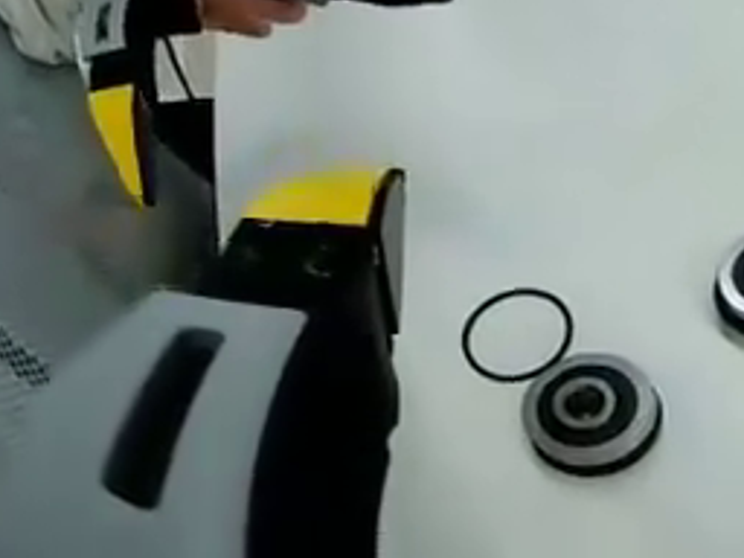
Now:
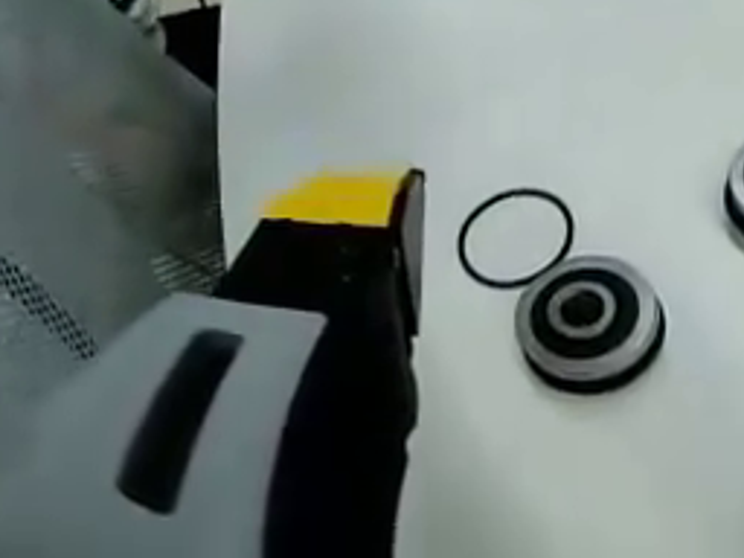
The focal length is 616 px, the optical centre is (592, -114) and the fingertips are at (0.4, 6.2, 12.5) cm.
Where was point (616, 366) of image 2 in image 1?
[617, 451]
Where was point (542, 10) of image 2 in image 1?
[534, 111]
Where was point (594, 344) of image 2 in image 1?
[596, 433]
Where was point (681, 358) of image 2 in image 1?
[678, 443]
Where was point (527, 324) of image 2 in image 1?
[533, 415]
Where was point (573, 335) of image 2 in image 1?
[577, 426]
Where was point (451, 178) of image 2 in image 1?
[454, 277]
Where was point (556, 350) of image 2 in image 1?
[561, 438]
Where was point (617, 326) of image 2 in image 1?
[617, 417]
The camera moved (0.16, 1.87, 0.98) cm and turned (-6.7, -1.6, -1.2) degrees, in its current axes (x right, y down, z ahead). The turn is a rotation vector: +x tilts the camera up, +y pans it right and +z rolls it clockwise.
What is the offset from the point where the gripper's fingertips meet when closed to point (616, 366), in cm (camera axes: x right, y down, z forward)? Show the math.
Match in image 1: (617, 451)
Lens distortion: too large to triangulate
Depth by eye ≈ 12.6 cm
Right of the camera ≈ 0.6 cm
Down from the camera ≈ 12.7 cm
From the fingertips = (right, down, depth) − fingertips = (0.6, 12.7, 12.6) − (0.4, 6.2, 12.5) = (0.2, 6.5, 0.1) cm
Would closing now pinch that exact spot? no
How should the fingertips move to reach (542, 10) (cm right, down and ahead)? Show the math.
Match in image 1: (534, 111)
Lens distortion: too large to triangulate
Depth by eye ≈ 32.1 cm
Right of the camera ≈ -2.7 cm
Down from the camera ≈ 6.6 cm
From the fingertips = (right, down, depth) − fingertips = (-2.7, 6.6, 32.1) − (0.4, 6.2, 12.5) = (-3.1, 0.4, 19.6) cm
Would closing now pinch that exact spot? no
